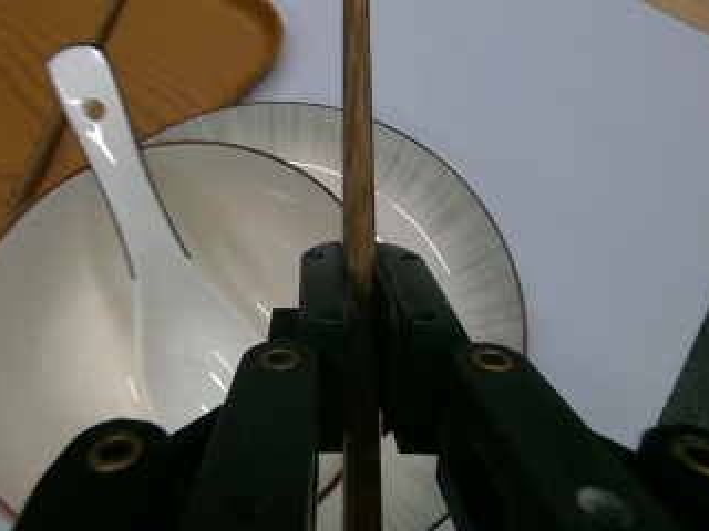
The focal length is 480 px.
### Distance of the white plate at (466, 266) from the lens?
Estimated at 7.8 inches.

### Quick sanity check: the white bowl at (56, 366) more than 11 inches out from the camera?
nope

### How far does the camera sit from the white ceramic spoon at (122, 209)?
Around 5.4 inches.

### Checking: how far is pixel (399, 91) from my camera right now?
The depth is 10.0 inches.

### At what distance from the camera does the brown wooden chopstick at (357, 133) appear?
It's 4.0 inches away.

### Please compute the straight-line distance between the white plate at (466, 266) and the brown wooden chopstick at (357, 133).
It's about 4.3 inches.

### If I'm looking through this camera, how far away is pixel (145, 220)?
5.5 inches or so.

